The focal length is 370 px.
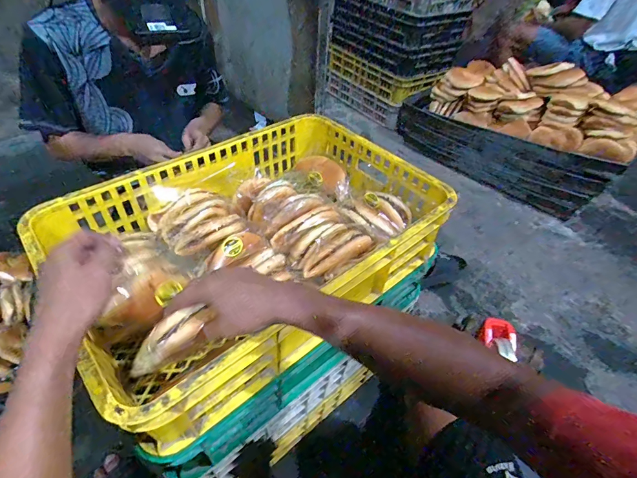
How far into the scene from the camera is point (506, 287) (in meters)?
1.16

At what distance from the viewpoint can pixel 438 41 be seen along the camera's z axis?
170.4 centimetres

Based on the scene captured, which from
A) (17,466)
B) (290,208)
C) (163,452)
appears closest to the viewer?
(17,466)

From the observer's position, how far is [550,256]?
127.2 cm

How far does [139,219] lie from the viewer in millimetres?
685

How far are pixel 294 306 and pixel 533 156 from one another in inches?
54.63

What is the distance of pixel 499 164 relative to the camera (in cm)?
154.2

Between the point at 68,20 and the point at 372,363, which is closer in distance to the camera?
the point at 372,363

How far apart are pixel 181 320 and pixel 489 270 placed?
3.428 feet

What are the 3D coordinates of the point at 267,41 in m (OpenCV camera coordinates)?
(-0.245, -0.942, 1.755)

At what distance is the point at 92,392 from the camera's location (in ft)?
1.25

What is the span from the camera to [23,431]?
288 millimetres

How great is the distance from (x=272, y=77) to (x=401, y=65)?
643 millimetres

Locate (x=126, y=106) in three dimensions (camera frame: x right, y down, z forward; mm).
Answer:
(-487, -337, 935)

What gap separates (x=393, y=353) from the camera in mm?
406

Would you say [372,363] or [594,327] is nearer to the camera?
[372,363]

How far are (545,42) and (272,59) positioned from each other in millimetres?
1400

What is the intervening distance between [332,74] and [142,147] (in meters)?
1.60

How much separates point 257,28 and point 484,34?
1.41 meters

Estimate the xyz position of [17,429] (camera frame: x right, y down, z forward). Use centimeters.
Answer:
(-23.6, 14.9, 28.7)

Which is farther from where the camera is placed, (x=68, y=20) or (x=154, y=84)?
(x=154, y=84)

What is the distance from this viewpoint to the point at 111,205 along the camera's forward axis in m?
0.65

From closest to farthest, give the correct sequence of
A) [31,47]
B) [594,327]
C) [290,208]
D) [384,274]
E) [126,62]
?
1. [384,274]
2. [290,208]
3. [31,47]
4. [126,62]
5. [594,327]
